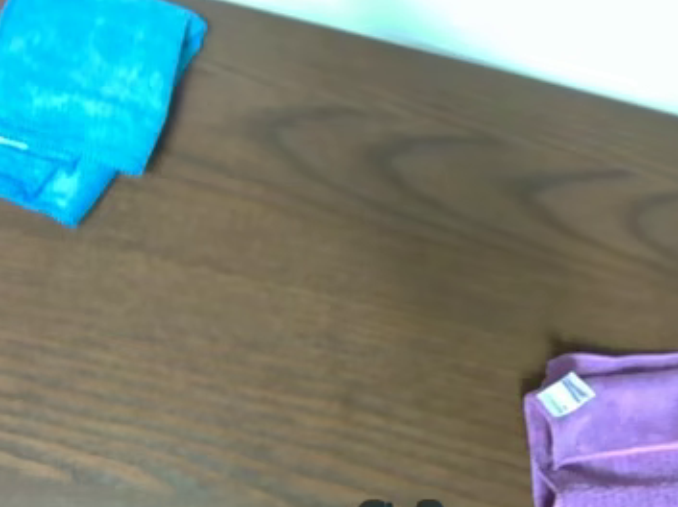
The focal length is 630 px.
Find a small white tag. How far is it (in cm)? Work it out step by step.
Location: (565, 396)
Endpoints: (546, 408), (584, 383)
Size in the image = sqrt((584 - 546)^2 + (408 - 383)^2) = 45 px
Real size: about 3.2 cm
Distance = focal length * real size / size in the image = 630 * 3.2 / 45 = 44.8 cm
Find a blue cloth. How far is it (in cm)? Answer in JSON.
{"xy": [48, 123], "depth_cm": 38.1}
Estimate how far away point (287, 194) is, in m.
0.439
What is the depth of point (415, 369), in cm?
42.6
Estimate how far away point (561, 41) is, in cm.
49.2
